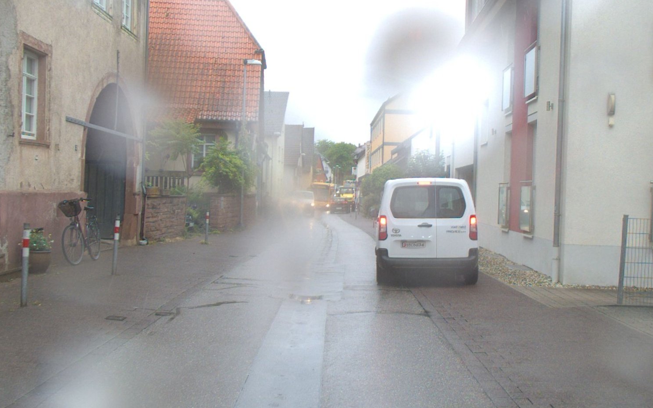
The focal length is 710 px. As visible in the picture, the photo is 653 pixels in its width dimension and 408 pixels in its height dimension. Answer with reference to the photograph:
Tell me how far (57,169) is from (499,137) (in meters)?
11.7

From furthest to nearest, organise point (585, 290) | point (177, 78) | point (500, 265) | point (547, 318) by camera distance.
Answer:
point (177, 78) → point (500, 265) → point (585, 290) → point (547, 318)

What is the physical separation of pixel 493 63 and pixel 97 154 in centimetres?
1149

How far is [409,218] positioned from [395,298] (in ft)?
4.45

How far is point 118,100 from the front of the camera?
1785cm

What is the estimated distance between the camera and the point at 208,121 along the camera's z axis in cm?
2875

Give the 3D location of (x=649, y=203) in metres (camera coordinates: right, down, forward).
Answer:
(5.83, -0.01, 12.70)

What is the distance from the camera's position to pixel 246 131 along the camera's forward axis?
27808 mm

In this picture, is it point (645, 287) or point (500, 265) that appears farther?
point (500, 265)

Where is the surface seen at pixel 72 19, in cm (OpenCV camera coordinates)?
(-490, -340, 1381)

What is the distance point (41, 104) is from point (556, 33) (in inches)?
387

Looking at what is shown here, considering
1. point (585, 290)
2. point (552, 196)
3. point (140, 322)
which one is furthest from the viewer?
point (552, 196)

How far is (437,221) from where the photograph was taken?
11849 mm

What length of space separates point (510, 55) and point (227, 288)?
428 inches

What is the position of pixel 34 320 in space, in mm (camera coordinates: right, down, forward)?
(-3262, 1234, 8034)

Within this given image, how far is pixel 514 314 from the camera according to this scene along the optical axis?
8943 millimetres

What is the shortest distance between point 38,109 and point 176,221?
9013mm

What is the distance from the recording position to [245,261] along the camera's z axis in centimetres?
1562

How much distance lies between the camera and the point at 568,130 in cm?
1294

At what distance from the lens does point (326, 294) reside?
11528 millimetres

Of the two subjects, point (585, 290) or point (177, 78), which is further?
point (177, 78)

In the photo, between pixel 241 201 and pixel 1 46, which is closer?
pixel 1 46

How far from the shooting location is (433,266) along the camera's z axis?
11.9m
